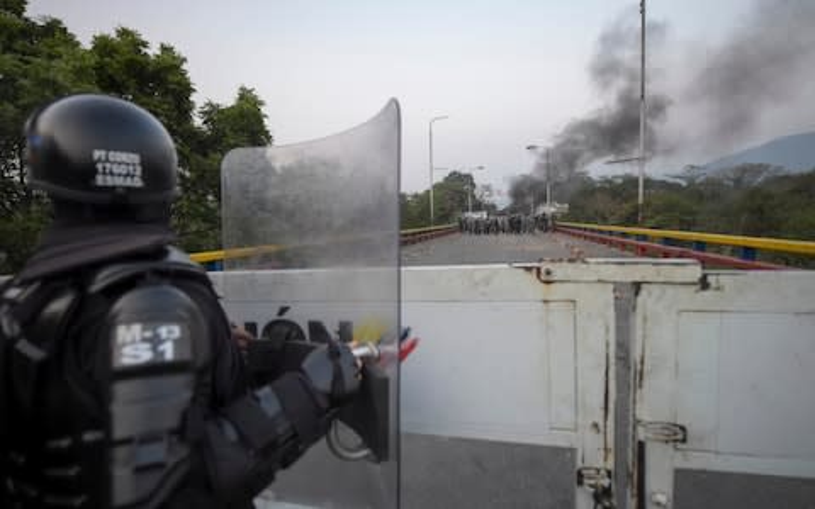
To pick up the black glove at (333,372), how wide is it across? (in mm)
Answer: 112
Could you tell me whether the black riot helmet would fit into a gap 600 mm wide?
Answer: yes
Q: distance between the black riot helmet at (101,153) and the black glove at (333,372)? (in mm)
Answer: 570
